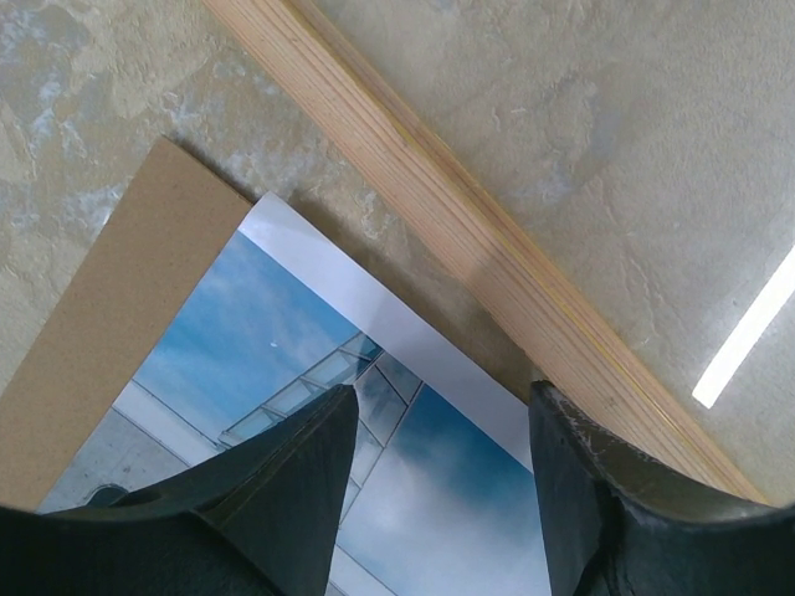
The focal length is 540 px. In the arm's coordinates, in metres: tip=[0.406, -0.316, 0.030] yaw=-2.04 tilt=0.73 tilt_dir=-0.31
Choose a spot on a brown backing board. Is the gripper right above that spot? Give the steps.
Brown backing board: pixel (179, 211)
Spot straight below the gripper: (447, 386)
Offset right in the image ≈ -0.080 m
Offset up in the image ≈ 0.050 m
Image right, in the arm's axes = (cos(yaw), sin(yaw)) = (cos(-2.04), sin(-2.04)) = (-0.452, -0.892)
Image up, in the arm's axes = (-sin(yaw), cos(yaw)) = (0.892, -0.452)
Move = offset right × image right + offset up × image up = -0.080 × (-0.452, -0.892) + 0.050 × (0.892, -0.452) = (0.081, 0.049) m
New position = tip + move = (0.406, -0.316) + (0.081, 0.049) = (0.487, -0.267) m
Distance to move = √(0.081² + 0.049²) = 0.095 m
Lined up (within 0.02 m)? 0.095 ≥ 0.02, so no
